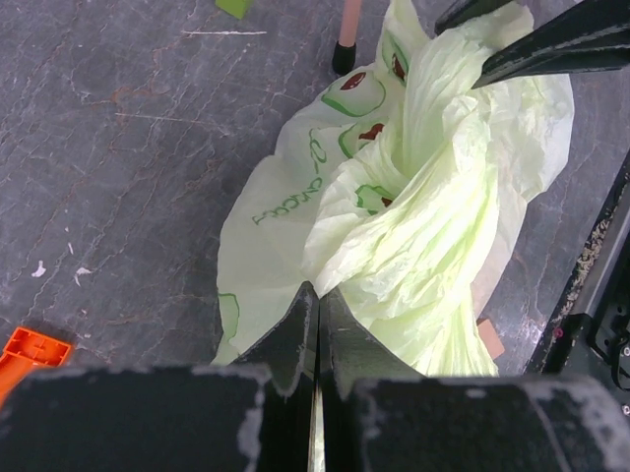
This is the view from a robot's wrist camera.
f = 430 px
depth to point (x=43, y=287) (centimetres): 28
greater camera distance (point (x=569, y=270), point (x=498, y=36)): point (x=569, y=270)
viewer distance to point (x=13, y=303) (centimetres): 27
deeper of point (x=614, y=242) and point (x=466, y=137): point (x=614, y=242)
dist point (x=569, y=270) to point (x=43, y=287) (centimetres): 45
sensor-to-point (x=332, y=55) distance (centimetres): 38
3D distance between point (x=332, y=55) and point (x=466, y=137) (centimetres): 26
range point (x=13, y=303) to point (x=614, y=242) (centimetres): 54
